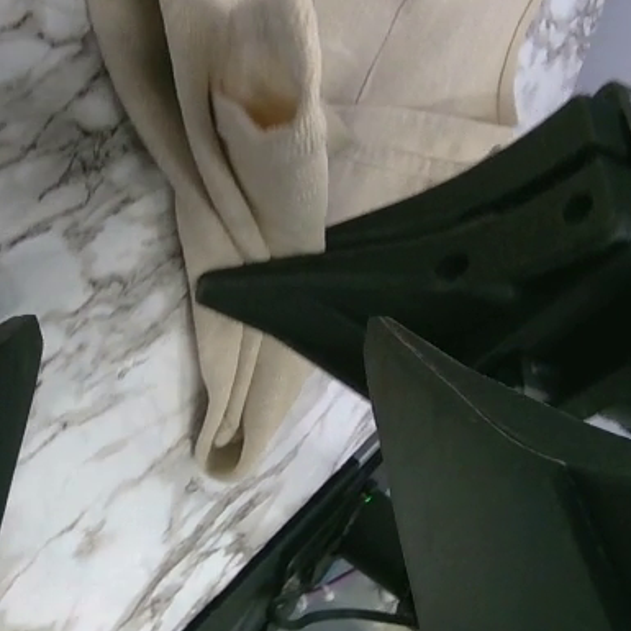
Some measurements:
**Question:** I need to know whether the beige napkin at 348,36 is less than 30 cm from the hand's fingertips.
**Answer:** Yes

